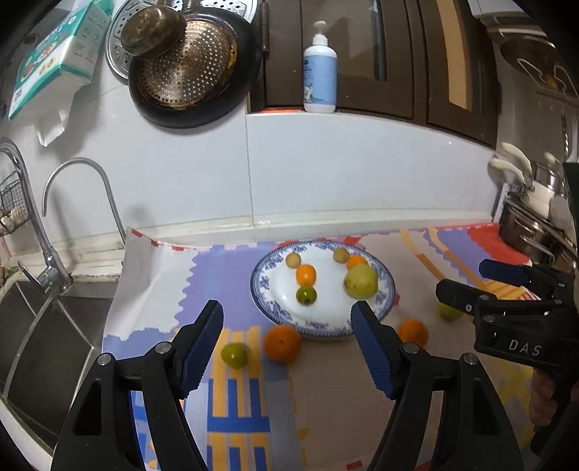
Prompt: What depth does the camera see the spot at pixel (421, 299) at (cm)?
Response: 30 cm.

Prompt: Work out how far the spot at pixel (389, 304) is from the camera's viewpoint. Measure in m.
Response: 0.28 m.

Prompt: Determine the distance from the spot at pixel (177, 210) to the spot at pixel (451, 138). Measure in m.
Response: 0.61 m.

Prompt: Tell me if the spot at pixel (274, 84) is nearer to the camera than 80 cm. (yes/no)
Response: Yes.

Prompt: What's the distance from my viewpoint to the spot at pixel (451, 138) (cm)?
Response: 36 cm.

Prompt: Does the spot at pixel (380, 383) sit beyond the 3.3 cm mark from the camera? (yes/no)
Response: Yes.

